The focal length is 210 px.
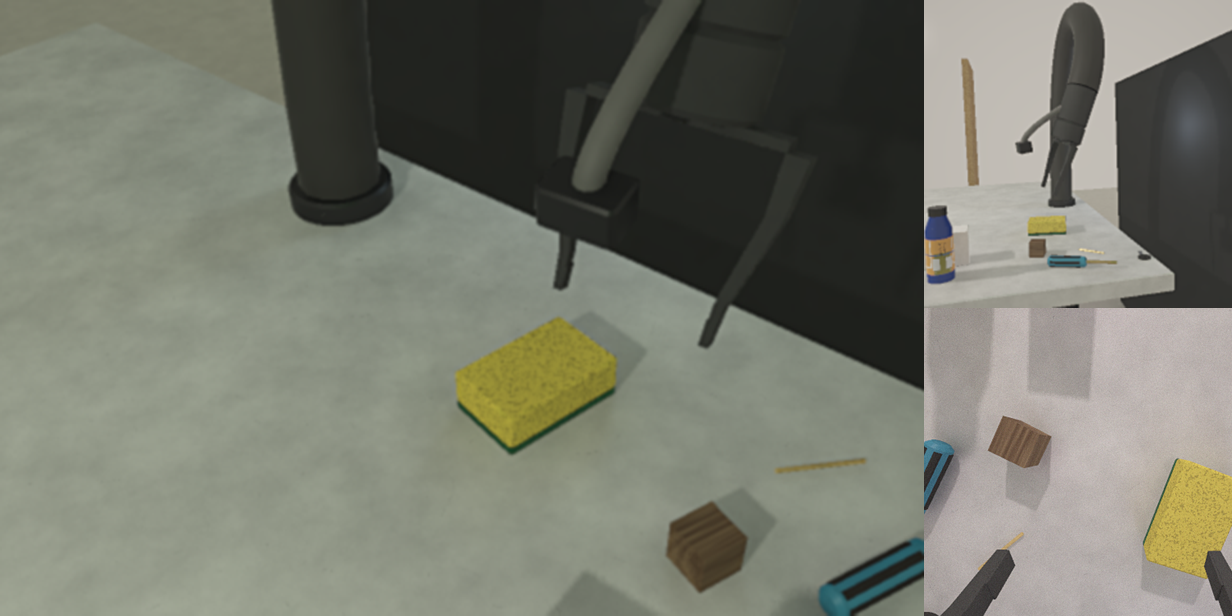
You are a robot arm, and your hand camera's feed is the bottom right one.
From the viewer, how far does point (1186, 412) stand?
0.565 ft

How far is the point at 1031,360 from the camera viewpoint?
0.645 ft

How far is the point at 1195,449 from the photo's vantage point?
17.2 centimetres

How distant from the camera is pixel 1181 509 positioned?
14.9 centimetres

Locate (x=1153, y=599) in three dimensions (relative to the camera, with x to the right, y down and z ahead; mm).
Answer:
(76, 138, 189)

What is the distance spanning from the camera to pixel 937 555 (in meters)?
0.23

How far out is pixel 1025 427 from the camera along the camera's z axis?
0.564 feet

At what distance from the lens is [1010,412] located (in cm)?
20.3

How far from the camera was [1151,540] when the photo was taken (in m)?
0.16

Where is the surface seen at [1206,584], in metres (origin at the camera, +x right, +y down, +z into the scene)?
(0.127, 0.123, 0.177)

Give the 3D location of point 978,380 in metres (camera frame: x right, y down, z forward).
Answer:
(-0.074, -0.065, 0.207)

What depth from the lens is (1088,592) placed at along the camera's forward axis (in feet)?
0.66
